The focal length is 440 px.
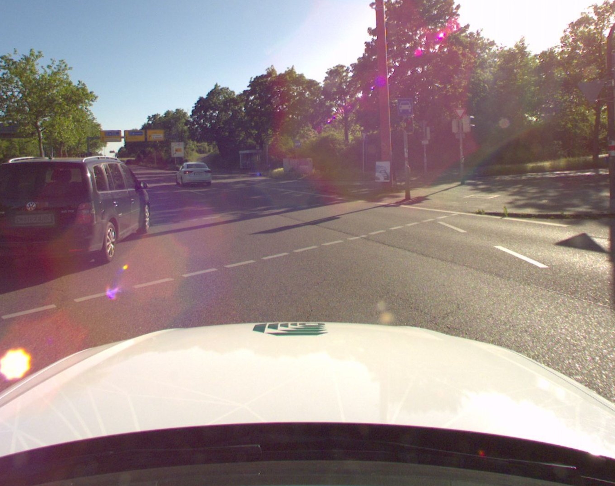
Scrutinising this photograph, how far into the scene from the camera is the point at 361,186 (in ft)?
65.9

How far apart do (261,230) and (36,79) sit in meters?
38.9

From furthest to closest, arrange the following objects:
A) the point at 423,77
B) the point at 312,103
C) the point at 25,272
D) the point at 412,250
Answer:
1. the point at 312,103
2. the point at 423,77
3. the point at 412,250
4. the point at 25,272

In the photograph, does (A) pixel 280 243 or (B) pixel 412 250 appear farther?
(A) pixel 280 243

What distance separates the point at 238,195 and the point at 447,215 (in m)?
9.48

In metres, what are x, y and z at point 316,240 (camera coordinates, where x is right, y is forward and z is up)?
(0.14, 8.29, 0.08)

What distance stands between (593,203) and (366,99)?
2239 cm

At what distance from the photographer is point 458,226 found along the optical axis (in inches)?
363

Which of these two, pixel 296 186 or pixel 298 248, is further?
pixel 296 186

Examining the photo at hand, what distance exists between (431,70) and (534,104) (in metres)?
16.7

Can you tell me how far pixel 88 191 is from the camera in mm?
5887

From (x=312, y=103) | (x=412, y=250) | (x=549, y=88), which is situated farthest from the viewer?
(x=312, y=103)

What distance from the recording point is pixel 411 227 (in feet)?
30.5

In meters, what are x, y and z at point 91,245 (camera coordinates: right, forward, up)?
(-2.89, 5.82, -0.04)

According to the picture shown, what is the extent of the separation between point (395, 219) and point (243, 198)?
767 centimetres

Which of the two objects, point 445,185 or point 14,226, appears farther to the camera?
point 445,185

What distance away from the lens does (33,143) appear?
37.2 meters

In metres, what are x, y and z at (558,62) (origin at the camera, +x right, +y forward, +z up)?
(19.14, 32.80, 13.52)

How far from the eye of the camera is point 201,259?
22.7 feet

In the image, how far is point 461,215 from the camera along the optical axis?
1088cm

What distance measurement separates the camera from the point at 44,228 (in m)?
5.43

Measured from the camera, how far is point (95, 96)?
39811mm

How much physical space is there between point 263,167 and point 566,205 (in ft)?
137
